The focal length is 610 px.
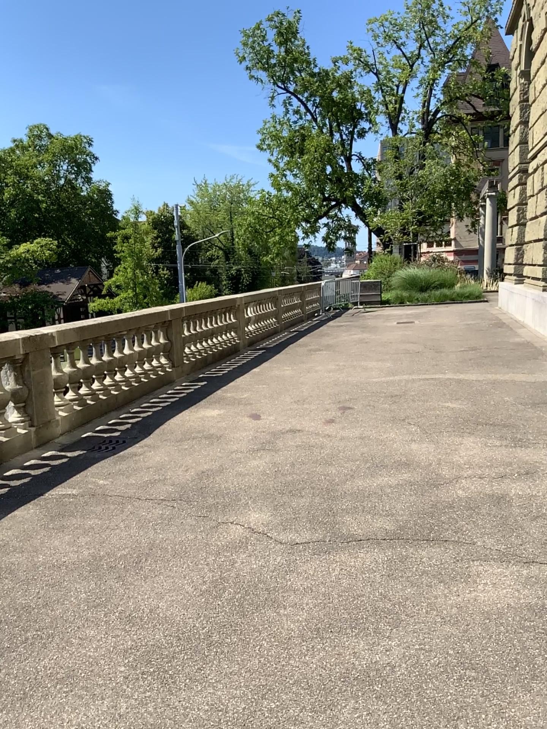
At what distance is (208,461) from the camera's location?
498 cm

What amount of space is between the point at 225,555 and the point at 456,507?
141cm

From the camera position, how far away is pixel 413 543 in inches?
126

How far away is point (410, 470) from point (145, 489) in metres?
1.90

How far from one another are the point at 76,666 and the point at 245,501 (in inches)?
68.2

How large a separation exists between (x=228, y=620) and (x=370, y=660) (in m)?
0.65

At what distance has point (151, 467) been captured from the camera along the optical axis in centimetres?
495

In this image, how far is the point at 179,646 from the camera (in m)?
2.46

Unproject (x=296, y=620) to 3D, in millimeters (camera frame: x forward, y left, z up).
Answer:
(2584, -102, -1127)

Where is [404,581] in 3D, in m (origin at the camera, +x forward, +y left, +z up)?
(2.84, -0.62, -1.05)

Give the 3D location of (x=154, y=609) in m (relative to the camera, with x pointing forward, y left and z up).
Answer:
(2.74, 0.53, -1.14)

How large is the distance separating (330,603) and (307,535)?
2.32ft

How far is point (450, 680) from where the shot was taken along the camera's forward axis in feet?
7.04

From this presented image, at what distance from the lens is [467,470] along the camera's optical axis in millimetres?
4215

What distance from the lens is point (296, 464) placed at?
4.71 meters

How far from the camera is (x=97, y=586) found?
9.73 ft

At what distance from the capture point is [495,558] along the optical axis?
117 inches
